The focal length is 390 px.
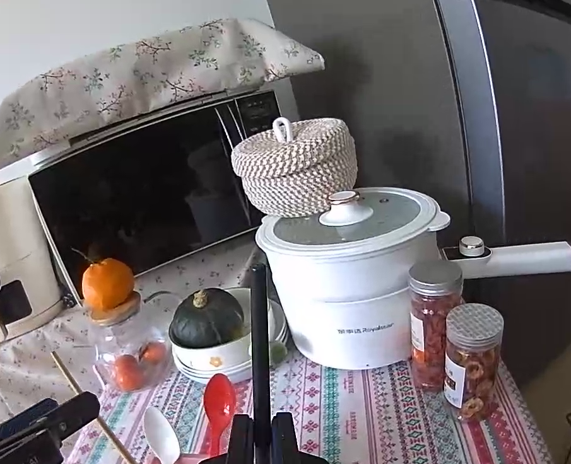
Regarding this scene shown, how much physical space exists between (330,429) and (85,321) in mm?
503

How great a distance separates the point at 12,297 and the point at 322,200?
1.867 ft

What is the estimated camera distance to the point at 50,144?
0.497 meters

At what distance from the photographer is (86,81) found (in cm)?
51.9

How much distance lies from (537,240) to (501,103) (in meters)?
0.252

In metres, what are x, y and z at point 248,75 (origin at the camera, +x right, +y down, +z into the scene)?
(-0.056, -0.264, 0.613)

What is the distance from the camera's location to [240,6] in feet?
2.946

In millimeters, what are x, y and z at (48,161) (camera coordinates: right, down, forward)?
(-374, -136, 541)

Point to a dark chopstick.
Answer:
(259,337)

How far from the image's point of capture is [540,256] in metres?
0.437

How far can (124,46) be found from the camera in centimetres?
53.4

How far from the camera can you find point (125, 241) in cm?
61.5

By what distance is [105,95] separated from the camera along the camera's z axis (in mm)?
534

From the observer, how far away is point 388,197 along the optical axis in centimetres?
52.1

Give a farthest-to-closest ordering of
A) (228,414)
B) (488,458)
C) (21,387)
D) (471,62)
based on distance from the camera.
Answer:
(21,387)
(471,62)
(488,458)
(228,414)

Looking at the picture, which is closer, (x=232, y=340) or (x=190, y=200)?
(x=232, y=340)

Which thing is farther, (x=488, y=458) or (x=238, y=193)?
(x=238, y=193)

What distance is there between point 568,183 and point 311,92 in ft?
1.925
